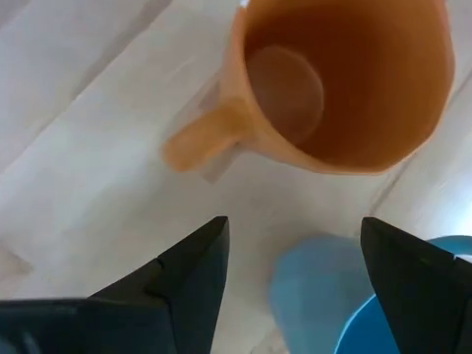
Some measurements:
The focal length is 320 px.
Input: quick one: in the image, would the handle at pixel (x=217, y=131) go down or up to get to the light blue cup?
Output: Down.
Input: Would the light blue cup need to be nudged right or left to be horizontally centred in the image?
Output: Left.
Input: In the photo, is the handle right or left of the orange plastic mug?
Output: Left.
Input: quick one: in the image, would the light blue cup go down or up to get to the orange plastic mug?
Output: Up.
